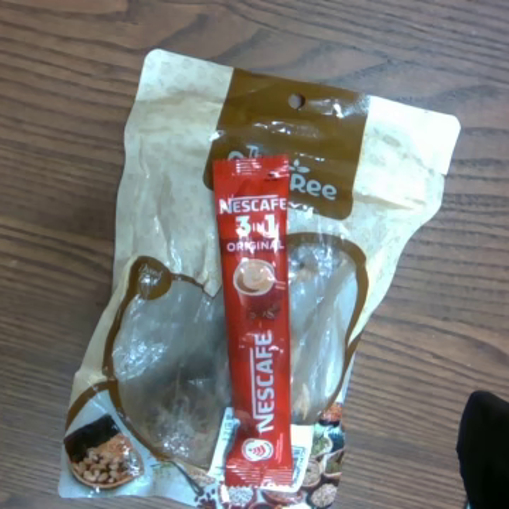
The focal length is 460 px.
**From the middle of the image, which direction, right or left, should a sideways sweep go so that it meets the snack pouch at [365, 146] on its way to the border? Answer in JSON.**
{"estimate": "right"}

**Which way should a virtual pan shift the view, right or left, so that the snack pouch drifts toward the centre? Answer in JSON.**
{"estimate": "right"}

